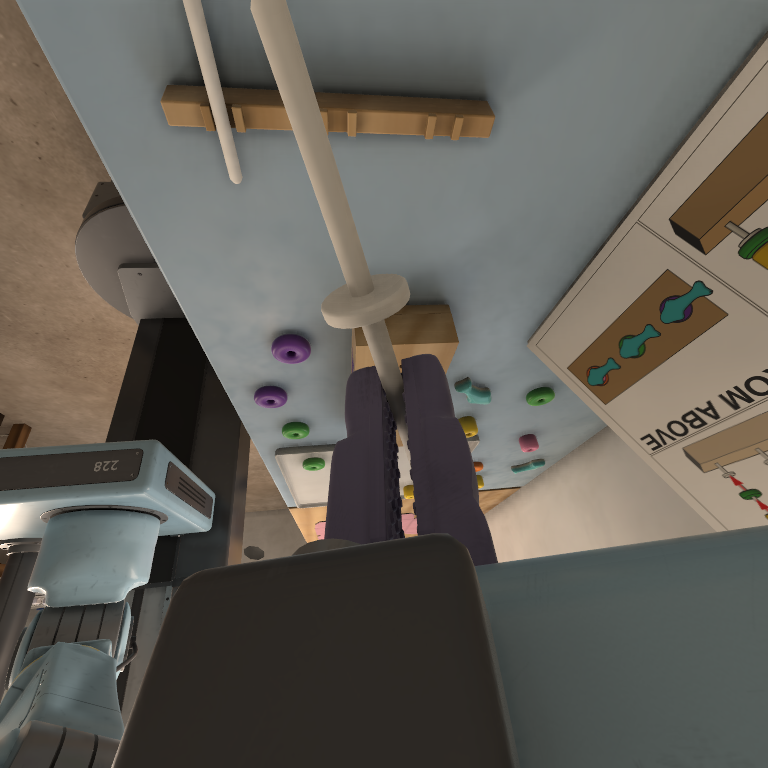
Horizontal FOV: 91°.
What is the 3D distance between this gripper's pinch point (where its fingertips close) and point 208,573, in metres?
0.084

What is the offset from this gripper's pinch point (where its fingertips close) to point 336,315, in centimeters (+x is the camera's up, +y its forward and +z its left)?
(1.5, -3.3, 1.3)

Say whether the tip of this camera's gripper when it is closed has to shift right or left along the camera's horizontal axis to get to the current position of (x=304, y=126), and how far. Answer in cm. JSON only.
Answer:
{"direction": "left", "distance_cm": 1.7}

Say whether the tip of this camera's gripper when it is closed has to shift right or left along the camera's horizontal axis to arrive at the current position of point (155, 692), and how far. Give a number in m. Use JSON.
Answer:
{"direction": "left", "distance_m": 0.021}

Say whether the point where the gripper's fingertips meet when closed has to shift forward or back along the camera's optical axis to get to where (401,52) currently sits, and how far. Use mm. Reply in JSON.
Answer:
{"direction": "forward", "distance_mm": 49}

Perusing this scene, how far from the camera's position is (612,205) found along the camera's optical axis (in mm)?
248

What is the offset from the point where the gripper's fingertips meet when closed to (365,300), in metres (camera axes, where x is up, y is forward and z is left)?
(0.018, -0.032, 0.006)

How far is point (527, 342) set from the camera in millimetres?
372

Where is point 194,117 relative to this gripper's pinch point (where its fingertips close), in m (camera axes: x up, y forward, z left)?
(0.117, 0.048, 0.085)

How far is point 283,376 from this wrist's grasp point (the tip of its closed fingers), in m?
0.279

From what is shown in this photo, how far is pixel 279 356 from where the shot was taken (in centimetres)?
32.9

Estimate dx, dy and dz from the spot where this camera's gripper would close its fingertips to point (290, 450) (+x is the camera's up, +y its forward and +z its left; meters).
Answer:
(-0.093, 0.407, 0.132)

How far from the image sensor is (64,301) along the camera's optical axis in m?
1.280

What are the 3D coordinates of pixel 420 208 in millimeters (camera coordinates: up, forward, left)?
(109, 235, -23)

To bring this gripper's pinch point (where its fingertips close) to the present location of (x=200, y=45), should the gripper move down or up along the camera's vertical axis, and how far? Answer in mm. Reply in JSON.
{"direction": "up", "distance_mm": 126}

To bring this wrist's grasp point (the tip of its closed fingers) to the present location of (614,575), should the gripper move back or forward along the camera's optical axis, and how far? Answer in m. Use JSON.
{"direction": "back", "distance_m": 0.071}

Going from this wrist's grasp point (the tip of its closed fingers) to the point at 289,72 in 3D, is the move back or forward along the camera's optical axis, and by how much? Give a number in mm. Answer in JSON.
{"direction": "back", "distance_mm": 53}

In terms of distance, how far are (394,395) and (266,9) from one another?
8.1 cm
